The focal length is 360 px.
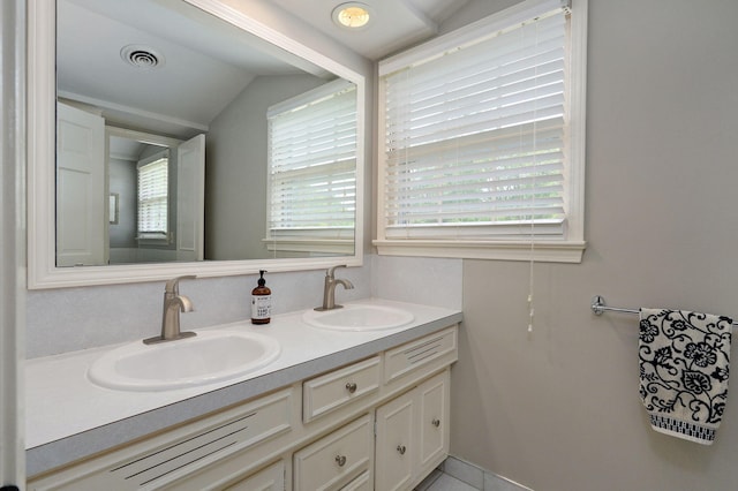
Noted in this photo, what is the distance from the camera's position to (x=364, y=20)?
1.72m

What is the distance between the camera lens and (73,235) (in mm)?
1081

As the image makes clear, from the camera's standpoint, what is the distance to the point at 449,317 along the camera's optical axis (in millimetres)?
1653

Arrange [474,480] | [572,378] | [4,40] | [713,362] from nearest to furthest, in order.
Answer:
[4,40]
[713,362]
[572,378]
[474,480]

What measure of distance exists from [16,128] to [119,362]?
0.95 metres

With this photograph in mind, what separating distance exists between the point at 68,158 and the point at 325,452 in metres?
1.18

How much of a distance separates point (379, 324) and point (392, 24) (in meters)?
1.48

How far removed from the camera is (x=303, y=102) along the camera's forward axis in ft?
5.74

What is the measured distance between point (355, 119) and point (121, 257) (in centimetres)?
131

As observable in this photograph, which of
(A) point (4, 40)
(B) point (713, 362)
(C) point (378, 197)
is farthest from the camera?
(C) point (378, 197)

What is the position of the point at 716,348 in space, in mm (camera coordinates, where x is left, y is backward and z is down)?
(-1072, -1104, 318)

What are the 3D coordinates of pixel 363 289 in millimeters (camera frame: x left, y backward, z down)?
(30, -2061, 255)

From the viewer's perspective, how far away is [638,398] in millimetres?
1302

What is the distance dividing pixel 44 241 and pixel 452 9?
6.28 ft

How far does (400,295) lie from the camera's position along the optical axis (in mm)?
1995

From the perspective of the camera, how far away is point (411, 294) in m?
1.95

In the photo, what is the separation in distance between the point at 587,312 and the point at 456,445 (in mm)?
913

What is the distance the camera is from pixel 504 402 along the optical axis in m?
1.62

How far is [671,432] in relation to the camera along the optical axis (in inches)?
46.6

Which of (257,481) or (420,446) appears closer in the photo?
(257,481)

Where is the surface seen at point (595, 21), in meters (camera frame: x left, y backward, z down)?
(-0.87, -1.38, -0.87)

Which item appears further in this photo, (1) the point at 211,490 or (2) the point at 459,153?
(2) the point at 459,153

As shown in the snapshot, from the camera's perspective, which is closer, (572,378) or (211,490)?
(211,490)
